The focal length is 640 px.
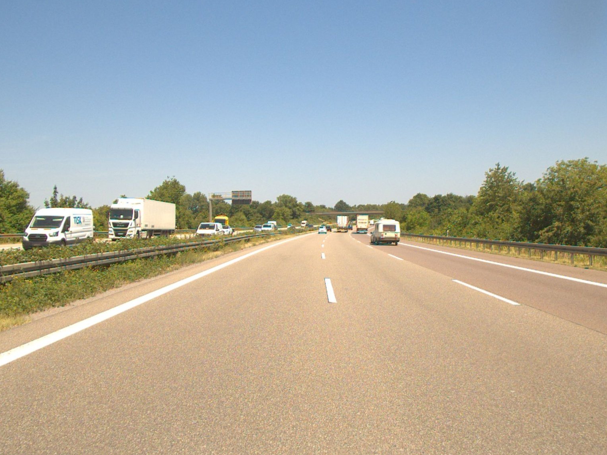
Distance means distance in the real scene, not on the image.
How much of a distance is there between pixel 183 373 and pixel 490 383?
313cm

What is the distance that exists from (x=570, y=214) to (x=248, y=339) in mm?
38119

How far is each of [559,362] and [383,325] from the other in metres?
3.17

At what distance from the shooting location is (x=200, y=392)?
235 inches

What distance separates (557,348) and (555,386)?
2.01 metres

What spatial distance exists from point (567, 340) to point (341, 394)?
14.6 ft

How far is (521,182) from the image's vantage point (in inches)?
2492

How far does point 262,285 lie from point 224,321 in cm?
625

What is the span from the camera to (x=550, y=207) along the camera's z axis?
1767 inches

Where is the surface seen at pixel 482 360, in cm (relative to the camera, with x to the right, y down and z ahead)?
(206, 146, 740)

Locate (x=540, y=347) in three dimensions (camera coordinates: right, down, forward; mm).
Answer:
(3045, 1474, 8221)

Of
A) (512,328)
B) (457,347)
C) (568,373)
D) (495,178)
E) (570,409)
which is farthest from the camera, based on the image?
(495,178)

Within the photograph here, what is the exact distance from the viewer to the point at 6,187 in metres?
58.6

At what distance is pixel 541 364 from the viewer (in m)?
7.21

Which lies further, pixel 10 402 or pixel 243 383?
pixel 243 383

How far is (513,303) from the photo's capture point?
43.3 feet

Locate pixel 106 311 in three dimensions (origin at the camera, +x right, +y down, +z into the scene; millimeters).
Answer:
(-3471, 1407, 11469)

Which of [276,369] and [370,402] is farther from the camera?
[276,369]

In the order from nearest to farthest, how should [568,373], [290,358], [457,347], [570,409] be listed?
[570,409], [568,373], [290,358], [457,347]

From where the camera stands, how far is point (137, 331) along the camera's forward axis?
9.37 m

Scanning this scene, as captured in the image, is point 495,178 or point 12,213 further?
point 495,178

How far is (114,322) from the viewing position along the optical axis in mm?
10215

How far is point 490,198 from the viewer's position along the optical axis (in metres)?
64.0
